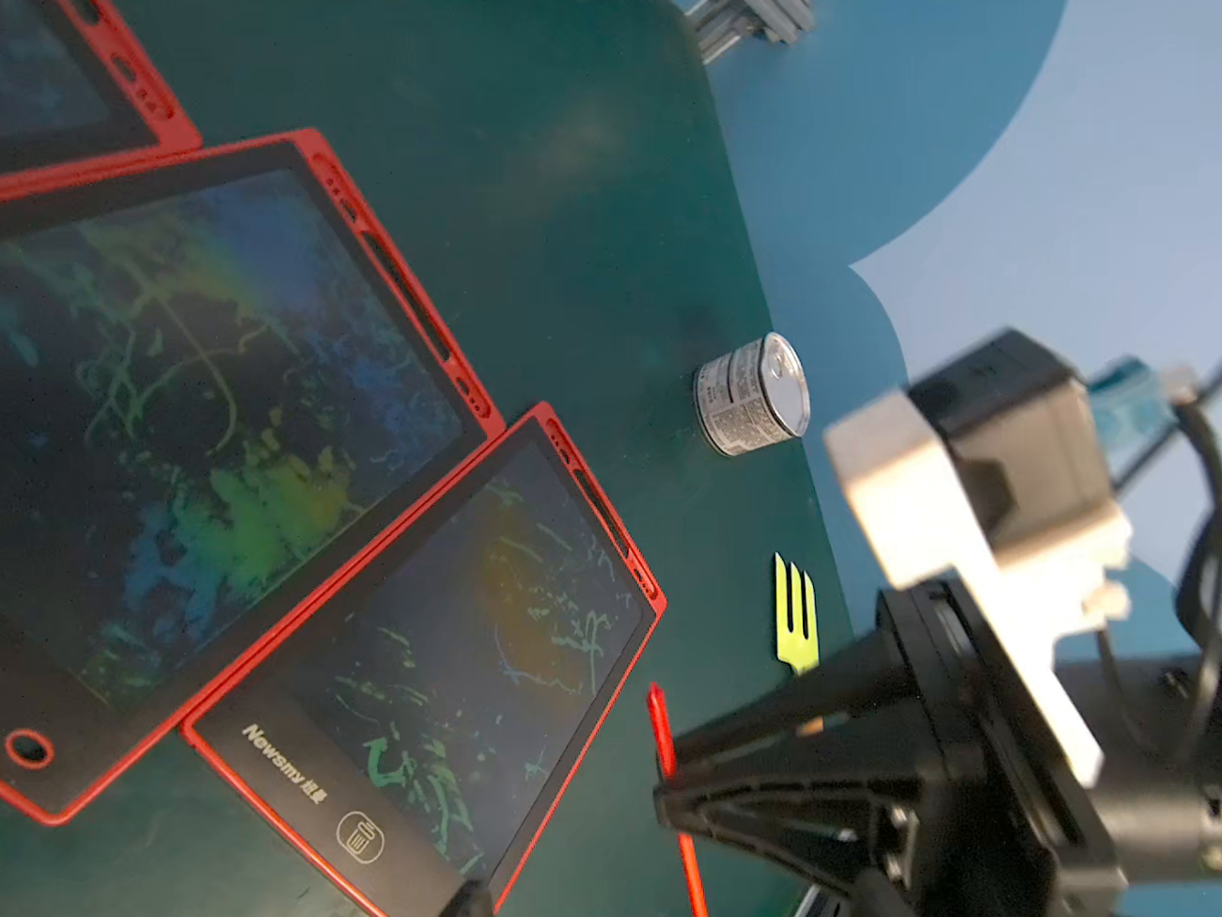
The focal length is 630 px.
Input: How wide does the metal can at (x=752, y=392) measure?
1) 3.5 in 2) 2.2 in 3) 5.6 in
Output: 1)
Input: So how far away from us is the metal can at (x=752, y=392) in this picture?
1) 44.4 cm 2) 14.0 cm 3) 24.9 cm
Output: 1)
